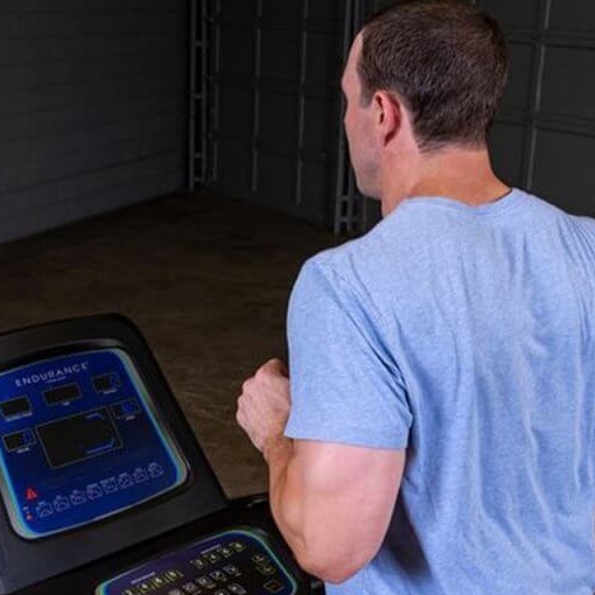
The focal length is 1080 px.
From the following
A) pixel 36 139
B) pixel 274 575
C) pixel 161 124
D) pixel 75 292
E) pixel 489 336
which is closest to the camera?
pixel 489 336

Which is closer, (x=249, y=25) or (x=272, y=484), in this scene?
(x=272, y=484)

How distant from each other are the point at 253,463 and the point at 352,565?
313cm

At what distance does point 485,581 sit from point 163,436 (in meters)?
0.53

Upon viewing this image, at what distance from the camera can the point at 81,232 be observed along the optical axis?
8.09 m

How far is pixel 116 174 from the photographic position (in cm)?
884

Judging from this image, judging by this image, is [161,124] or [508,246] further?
[161,124]

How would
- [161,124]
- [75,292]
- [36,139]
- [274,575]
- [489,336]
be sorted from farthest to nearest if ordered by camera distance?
[161,124]
[36,139]
[75,292]
[274,575]
[489,336]

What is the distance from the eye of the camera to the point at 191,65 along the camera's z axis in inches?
367

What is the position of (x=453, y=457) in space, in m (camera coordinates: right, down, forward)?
(0.17, 0.18, 1.19)

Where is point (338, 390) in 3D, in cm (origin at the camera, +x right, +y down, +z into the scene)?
(4, 10, 111)

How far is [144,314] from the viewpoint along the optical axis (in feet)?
20.3

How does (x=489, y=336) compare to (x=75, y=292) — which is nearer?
(x=489, y=336)

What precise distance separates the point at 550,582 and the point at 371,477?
0.33 meters

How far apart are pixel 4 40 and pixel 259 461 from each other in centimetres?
431

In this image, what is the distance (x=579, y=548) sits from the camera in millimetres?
1336

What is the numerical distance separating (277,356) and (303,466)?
4.43 metres

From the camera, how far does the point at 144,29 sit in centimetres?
891

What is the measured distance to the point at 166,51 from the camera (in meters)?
9.23

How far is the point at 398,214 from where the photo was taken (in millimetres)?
1176

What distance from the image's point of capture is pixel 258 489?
4.04 metres

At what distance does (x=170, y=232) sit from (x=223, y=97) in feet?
5.55

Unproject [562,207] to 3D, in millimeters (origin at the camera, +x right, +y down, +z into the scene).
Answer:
(1650, -561, 6745)
